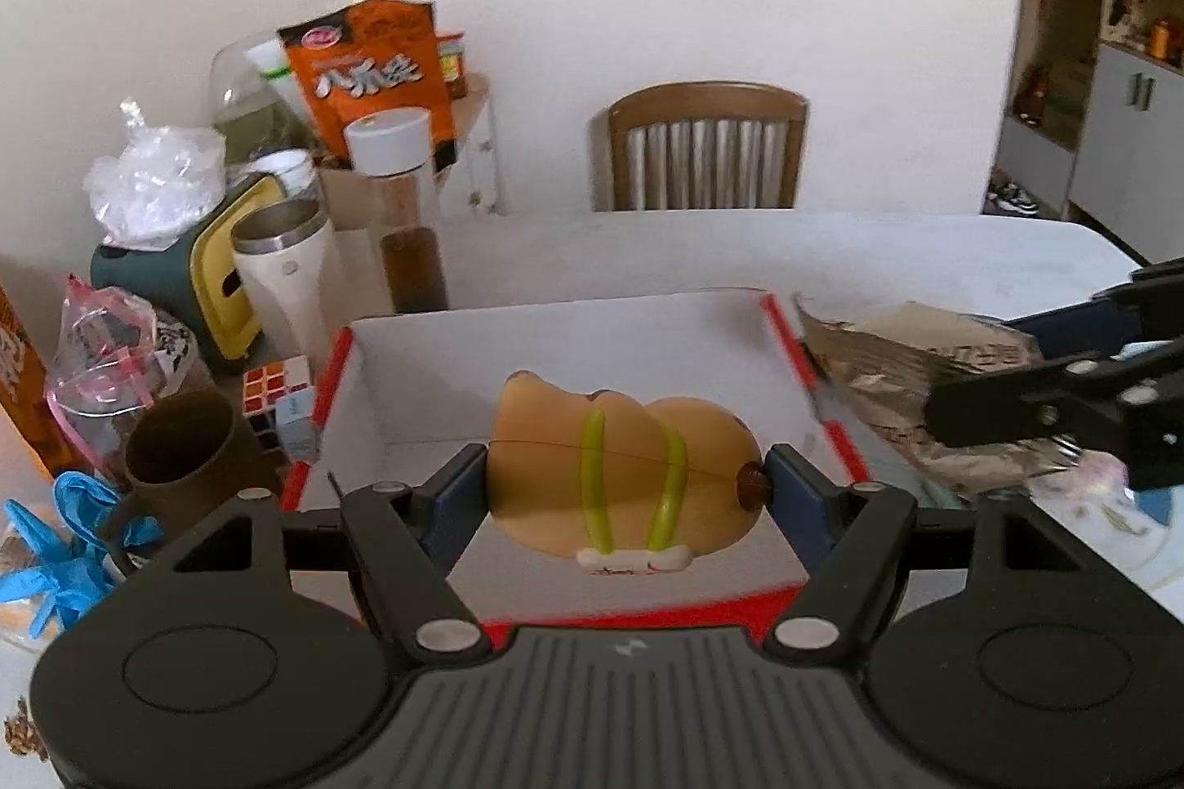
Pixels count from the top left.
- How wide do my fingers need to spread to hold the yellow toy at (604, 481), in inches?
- 1.6 inches
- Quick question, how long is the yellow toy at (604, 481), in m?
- 0.065 meters
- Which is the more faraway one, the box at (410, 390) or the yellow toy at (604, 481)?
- The box
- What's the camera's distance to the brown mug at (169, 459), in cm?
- 30.3 centimeters
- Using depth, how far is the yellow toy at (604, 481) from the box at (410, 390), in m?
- 0.305 meters
